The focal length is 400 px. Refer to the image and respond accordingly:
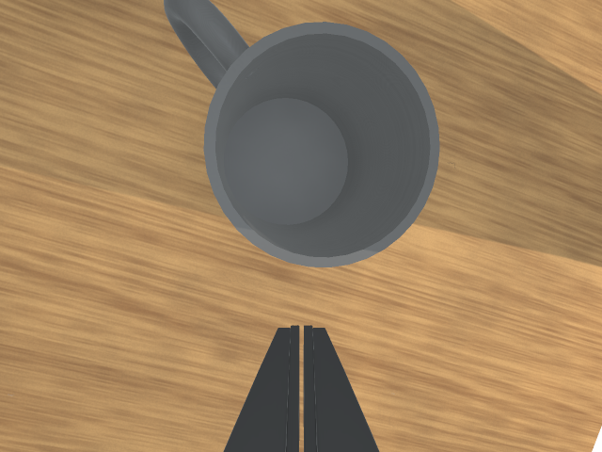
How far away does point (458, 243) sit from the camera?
219 mm

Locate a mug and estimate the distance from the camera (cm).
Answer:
(311, 136), 19.5 cm

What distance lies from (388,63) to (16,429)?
0.230m

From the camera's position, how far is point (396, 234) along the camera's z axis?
0.384 ft

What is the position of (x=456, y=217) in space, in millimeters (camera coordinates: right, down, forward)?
(85, -5, 217)

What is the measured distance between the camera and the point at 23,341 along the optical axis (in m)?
0.187

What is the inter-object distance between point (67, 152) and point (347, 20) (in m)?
0.147

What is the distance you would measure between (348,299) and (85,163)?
0.145m

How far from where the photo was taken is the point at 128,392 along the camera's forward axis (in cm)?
19.8

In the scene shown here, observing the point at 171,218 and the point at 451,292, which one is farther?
the point at 451,292

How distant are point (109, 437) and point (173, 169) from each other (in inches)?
5.40

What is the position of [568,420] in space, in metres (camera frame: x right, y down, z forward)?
(0.164, 0.119, 0.244)

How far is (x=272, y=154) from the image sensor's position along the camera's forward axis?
7.59 inches

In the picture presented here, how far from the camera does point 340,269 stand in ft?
0.687

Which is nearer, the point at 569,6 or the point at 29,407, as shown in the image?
the point at 29,407

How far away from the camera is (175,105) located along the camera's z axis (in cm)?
18.7

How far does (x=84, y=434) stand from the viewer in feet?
0.646
